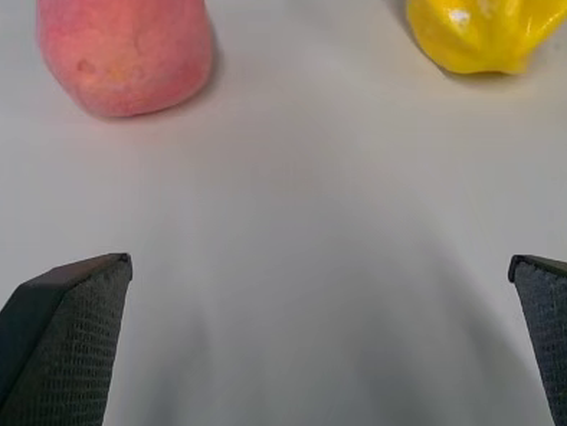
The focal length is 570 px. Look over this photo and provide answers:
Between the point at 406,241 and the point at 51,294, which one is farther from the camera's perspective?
the point at 406,241

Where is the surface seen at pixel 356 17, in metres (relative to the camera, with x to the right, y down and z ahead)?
(0.033, -0.090, 0.267)

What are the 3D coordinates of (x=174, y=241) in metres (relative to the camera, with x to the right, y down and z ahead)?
(-0.033, 0.009, 0.172)

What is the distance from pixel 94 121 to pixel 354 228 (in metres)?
0.107

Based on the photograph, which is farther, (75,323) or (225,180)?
(225,180)

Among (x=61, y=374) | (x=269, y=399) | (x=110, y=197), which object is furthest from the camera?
(x=110, y=197)

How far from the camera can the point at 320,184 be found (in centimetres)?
19.0

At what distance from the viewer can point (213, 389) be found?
13.8 cm

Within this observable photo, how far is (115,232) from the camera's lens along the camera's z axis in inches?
6.83

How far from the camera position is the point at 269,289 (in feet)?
0.525

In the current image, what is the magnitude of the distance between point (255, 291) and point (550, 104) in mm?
144

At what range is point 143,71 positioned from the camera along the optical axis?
0.199 meters

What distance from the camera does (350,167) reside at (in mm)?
196

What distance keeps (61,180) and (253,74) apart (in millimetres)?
90

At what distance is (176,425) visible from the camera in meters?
0.131

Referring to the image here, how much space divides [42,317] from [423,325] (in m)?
0.108

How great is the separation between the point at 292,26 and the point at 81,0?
10.5 centimetres

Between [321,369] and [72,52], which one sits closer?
[321,369]

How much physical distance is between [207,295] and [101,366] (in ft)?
0.234

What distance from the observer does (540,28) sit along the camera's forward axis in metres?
0.212

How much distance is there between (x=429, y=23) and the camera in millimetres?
225

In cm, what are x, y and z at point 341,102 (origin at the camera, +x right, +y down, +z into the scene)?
(2.2, -4.2, 22.2)

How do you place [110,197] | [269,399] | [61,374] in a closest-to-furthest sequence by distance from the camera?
[61,374] → [269,399] → [110,197]
